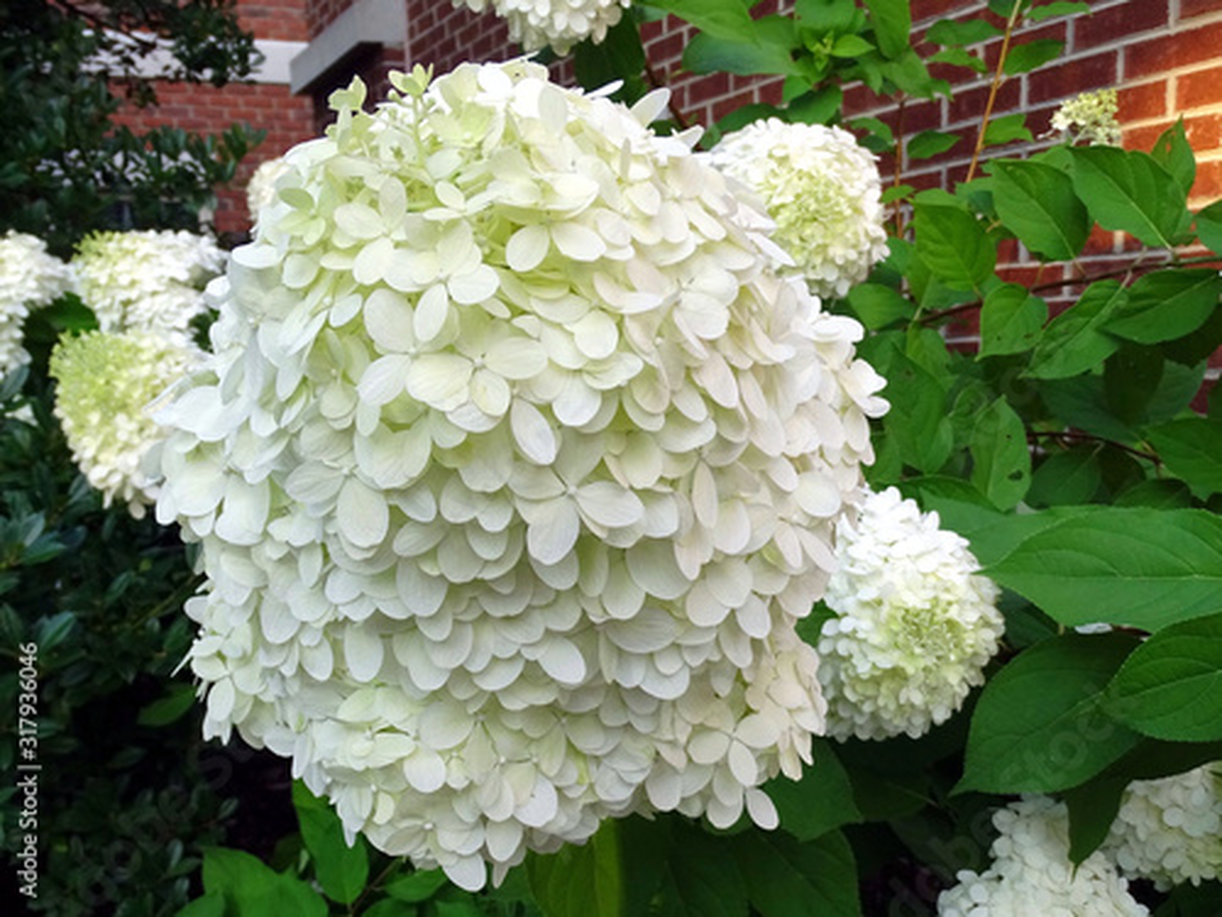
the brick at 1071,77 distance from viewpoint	2.9 m
